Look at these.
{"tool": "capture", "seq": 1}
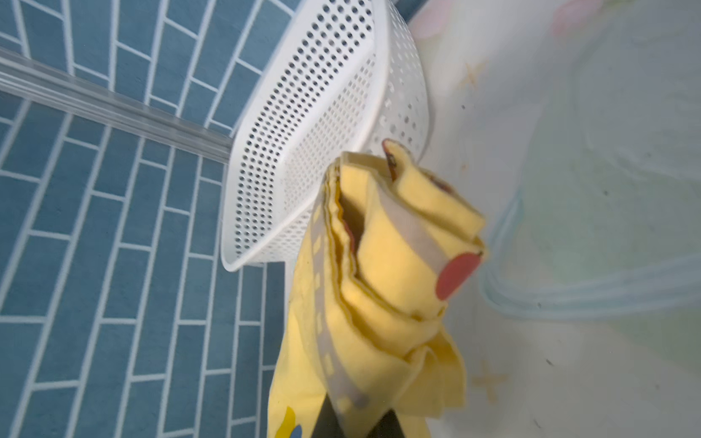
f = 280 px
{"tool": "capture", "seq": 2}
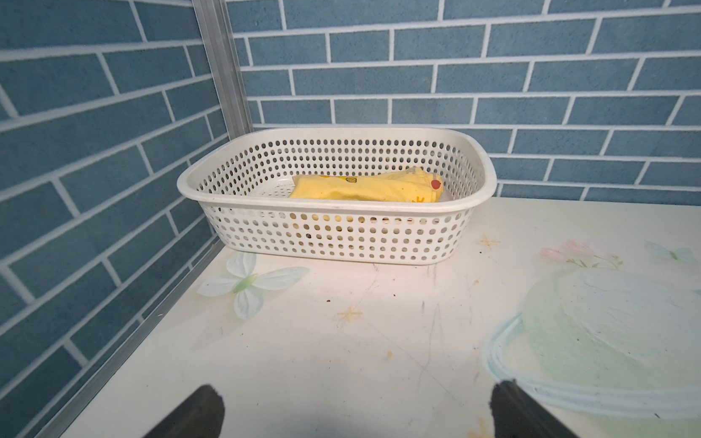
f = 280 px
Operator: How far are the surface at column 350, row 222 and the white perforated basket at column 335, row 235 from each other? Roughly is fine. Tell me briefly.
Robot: Roughly 26 mm.
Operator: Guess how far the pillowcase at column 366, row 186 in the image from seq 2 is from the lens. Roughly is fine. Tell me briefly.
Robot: Close to 356 mm.
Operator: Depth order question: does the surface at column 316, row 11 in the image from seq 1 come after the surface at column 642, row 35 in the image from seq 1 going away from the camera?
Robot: Yes
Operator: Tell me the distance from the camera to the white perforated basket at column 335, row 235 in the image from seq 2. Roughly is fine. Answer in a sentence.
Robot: I'd say 301 mm.
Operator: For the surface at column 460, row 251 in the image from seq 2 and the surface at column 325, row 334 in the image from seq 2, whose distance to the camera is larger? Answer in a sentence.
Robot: The surface at column 460, row 251 in the image from seq 2, it's more distant.
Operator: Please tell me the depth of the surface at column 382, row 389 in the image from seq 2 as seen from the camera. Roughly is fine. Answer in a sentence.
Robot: That's 210 mm.
